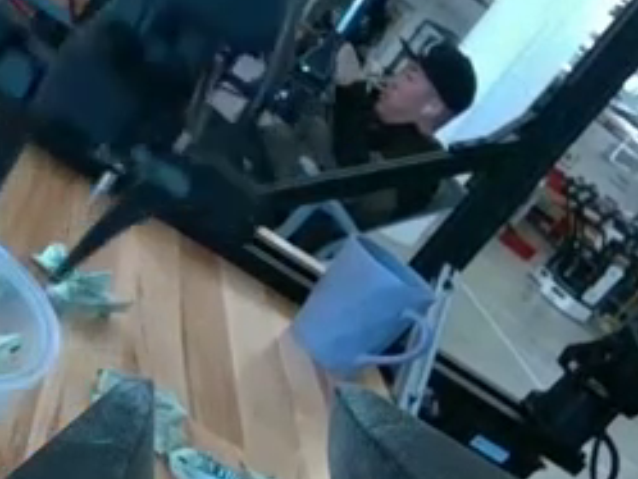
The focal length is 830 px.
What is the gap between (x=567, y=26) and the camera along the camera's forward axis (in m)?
3.869

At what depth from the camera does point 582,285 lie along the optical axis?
4.654 metres

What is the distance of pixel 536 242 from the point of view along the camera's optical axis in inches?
186.43

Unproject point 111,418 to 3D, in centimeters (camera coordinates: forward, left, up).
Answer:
(9.3, 2.4, -2.1)

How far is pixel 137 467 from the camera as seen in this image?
8.9 cm

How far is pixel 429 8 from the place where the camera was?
4392mm

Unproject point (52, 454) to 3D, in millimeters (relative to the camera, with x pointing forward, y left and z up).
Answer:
(80, 27, -22)

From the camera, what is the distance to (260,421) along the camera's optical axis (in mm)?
538

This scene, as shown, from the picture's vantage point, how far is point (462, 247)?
870 millimetres

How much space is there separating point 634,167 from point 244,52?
4687 millimetres

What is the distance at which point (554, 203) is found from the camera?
4.746m

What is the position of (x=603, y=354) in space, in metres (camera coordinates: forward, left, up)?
(0.905, -0.286, -0.120)

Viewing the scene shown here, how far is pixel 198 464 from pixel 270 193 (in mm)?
391

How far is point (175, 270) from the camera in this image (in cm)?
66.9
